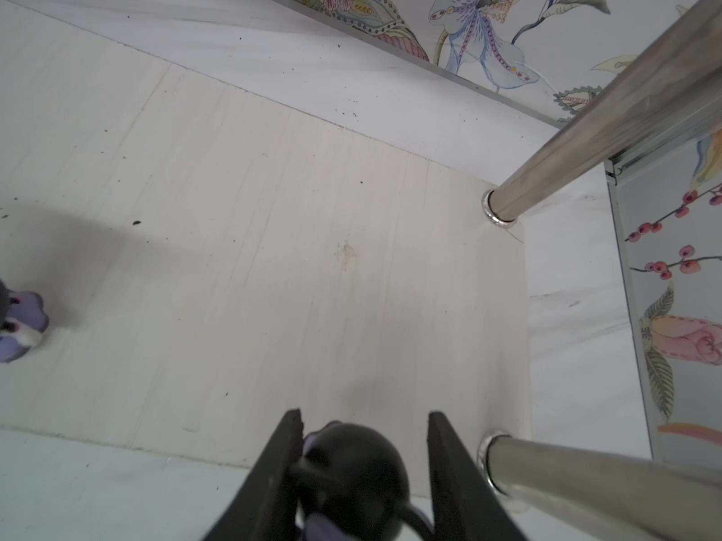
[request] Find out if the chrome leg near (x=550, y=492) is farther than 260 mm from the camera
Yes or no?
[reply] no
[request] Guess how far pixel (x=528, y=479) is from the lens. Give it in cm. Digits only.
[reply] 14.0
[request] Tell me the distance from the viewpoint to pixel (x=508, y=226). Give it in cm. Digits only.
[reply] 22.4
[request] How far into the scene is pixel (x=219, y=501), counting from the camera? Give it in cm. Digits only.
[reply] 18.8
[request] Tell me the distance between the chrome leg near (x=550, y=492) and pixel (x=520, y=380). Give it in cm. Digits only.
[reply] 6.9
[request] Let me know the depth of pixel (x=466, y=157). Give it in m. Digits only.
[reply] 0.329
